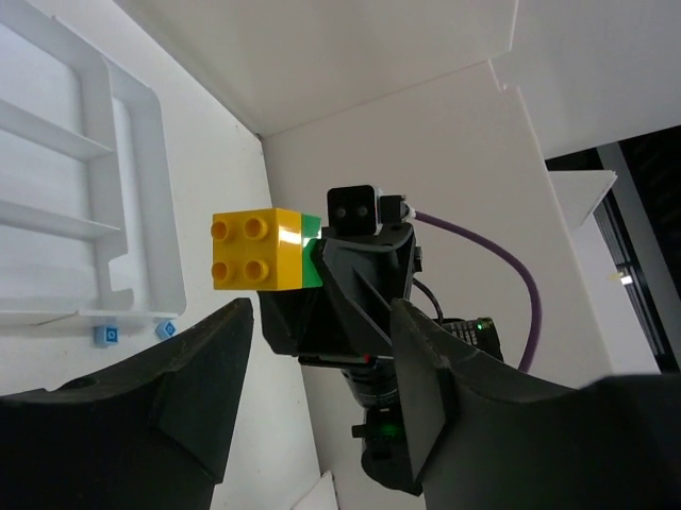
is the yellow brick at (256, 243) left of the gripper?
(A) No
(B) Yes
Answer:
(B)
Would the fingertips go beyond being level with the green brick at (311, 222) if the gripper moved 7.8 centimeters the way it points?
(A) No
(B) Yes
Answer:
(B)
